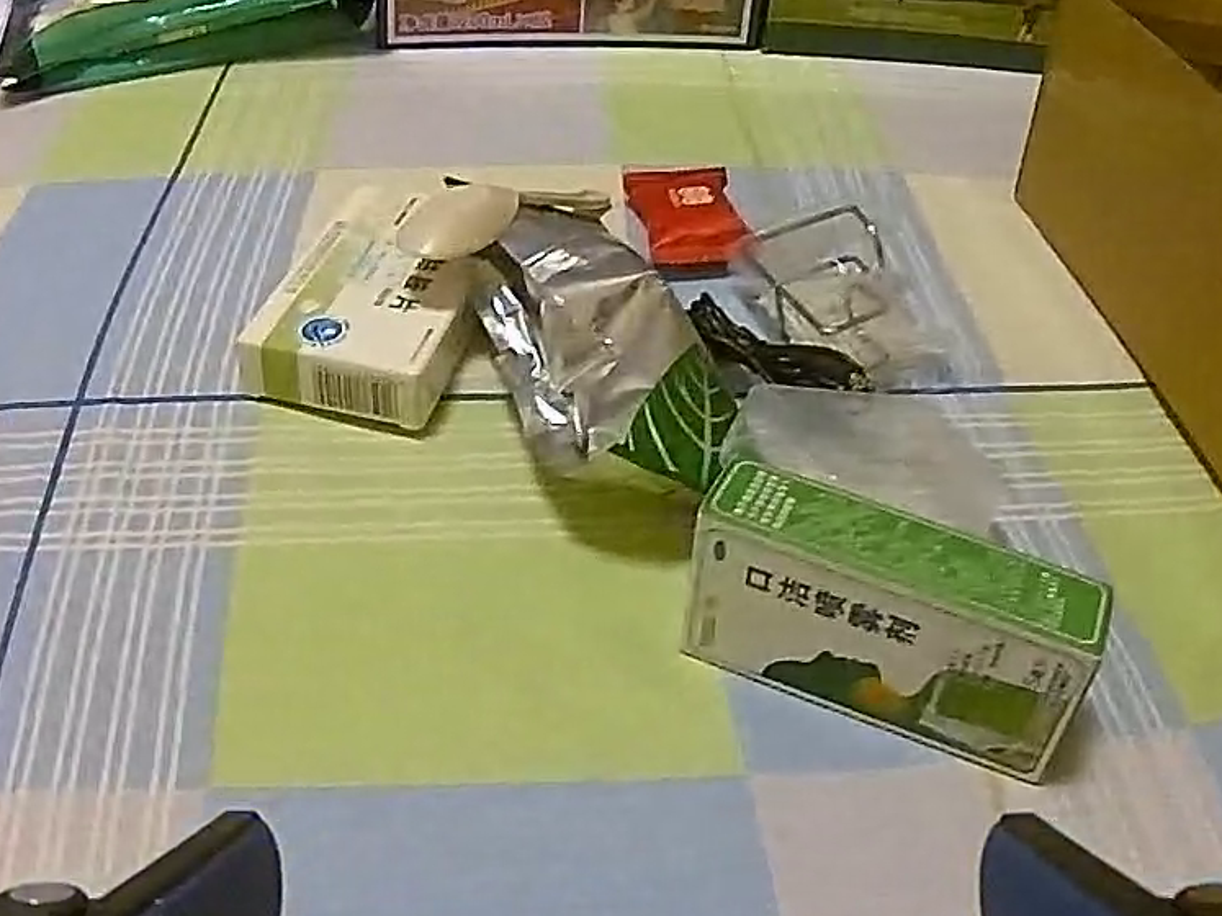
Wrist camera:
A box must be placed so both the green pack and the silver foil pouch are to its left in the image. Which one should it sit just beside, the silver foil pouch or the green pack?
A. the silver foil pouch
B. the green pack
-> A. the silver foil pouch
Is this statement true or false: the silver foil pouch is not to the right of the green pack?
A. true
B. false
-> B. false
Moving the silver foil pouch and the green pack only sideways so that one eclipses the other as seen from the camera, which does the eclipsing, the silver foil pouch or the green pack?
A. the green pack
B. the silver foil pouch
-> B. the silver foil pouch
